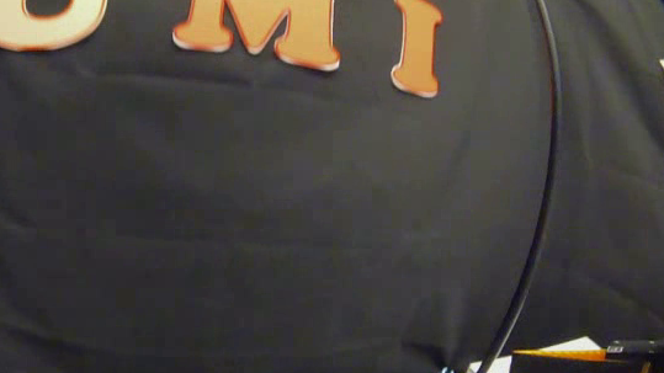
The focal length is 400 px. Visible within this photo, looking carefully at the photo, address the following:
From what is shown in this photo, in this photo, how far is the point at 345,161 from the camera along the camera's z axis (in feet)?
2.776

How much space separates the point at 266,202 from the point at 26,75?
54.9 centimetres

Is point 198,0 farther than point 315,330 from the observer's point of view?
No

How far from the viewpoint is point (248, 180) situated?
0.763m

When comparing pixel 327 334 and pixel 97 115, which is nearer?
pixel 97 115

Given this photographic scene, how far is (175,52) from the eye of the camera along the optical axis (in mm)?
631

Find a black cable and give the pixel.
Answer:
(552, 165)

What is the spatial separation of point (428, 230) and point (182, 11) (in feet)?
2.550

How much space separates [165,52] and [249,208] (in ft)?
1.251

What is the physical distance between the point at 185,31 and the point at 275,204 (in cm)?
42.3

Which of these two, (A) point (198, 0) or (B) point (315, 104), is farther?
(B) point (315, 104)

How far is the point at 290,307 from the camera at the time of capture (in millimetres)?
915

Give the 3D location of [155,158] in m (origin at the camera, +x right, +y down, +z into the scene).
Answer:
(-0.318, -0.065, 0.671)

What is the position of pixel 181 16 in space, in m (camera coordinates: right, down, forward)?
(-0.229, -0.355, 0.617)

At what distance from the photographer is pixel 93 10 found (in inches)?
21.46

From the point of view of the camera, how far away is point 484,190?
3.265 feet

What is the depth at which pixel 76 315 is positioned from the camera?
697 millimetres

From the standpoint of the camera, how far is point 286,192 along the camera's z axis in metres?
0.808
